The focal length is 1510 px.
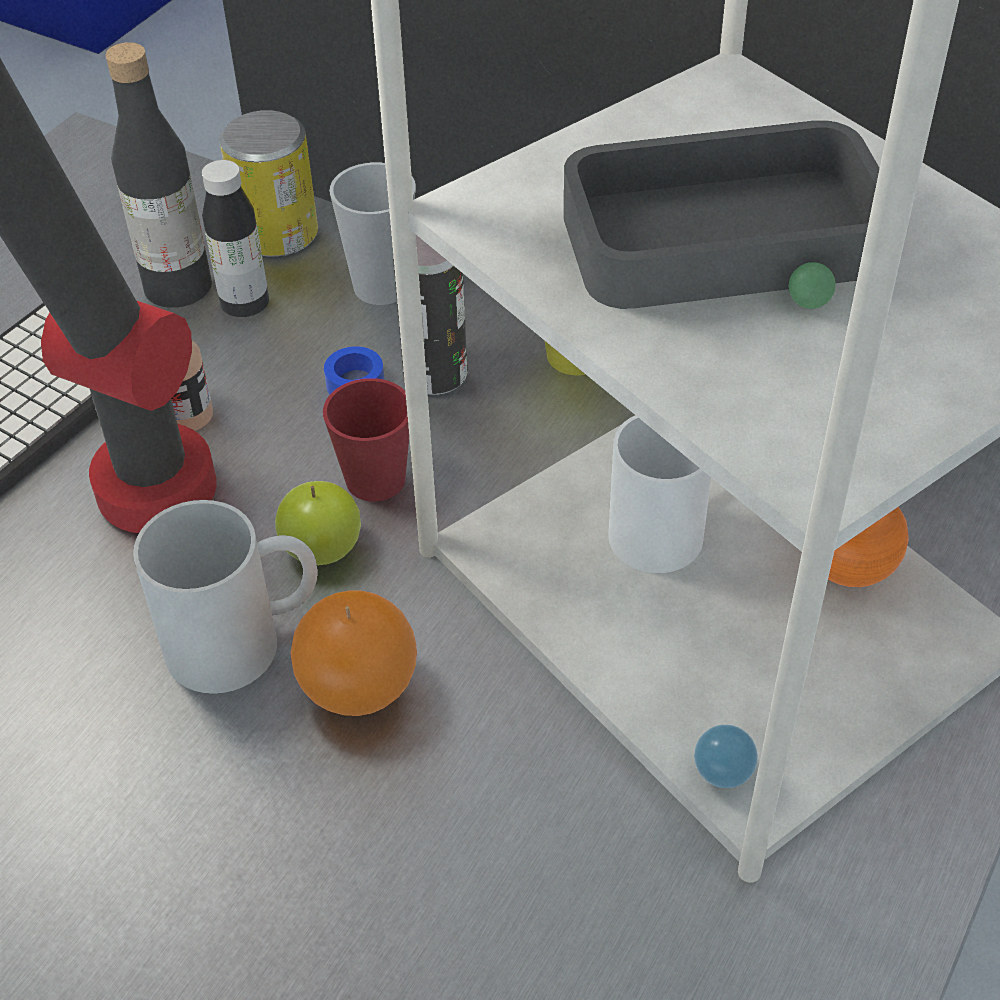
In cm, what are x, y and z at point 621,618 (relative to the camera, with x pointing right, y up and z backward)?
(8.5, -8.3, -106.1)

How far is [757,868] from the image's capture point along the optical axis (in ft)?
3.04

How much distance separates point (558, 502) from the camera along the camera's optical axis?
3.727ft

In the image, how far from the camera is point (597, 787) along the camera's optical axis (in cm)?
98.5

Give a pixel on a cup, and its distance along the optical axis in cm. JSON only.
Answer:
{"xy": [369, 417], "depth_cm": 115.9}

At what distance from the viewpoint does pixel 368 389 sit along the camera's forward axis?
3.746ft

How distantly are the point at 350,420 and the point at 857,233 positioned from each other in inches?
18.34

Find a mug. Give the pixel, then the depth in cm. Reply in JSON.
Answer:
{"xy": [223, 614], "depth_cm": 98.2}

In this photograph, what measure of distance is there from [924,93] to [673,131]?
0.43 meters

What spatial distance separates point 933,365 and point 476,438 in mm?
479

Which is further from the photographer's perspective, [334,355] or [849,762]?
[334,355]

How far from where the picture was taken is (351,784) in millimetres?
990

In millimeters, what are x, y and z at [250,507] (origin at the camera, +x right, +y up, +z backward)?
(-191, -6, -1156)

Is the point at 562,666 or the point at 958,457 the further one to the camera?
the point at 562,666

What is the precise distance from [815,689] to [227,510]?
0.41m

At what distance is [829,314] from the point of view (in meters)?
0.82

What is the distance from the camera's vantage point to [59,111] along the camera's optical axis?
2899mm

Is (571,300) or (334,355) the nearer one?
(571,300)

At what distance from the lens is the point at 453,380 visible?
4.021 feet
